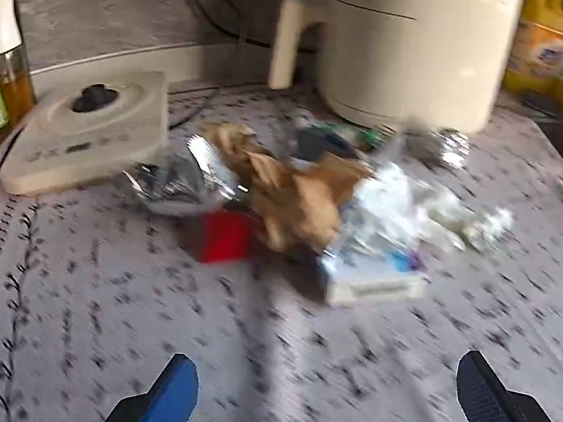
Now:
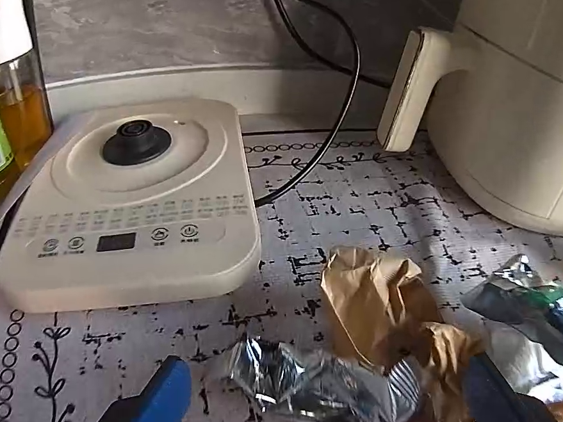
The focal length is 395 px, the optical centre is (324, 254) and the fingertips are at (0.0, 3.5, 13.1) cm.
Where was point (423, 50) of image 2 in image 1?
[284, 10]
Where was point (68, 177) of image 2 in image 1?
[48, 122]
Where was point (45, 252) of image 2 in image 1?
[32, 158]
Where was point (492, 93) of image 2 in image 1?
[342, 35]
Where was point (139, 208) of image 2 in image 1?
[93, 131]
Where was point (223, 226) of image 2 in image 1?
[144, 131]
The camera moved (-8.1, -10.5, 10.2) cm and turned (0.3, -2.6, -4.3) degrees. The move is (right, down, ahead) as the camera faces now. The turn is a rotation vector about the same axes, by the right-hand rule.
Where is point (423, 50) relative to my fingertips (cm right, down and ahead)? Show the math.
Match in image 1: (284, 10)
Lens distortion: too large to triangulate
Depth ≈ 26.4 cm
Right of the camera ≈ 7.4 cm
Down from the camera ≈ -15.4 cm
Offset = (right, down, depth) − fingertips = (7.4, -15.4, 26.4) − (0.0, 3.5, 13.1) = (7.4, -18.9, 13.3) cm
Between the fingers? no
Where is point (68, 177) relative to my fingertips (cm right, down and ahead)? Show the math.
Match in image 1: (48, 122)
Lens distortion: too large to triangulate
Depth ≈ 24.4 cm
Right of the camera ≈ -19.0 cm
Down from the camera ≈ -5.7 cm
Offset = (right, down, depth) − fingertips = (-19.0, -5.7, 24.4) − (0.0, 3.5, 13.1) = (-19.0, -9.2, 11.3) cm
Between the fingers? no
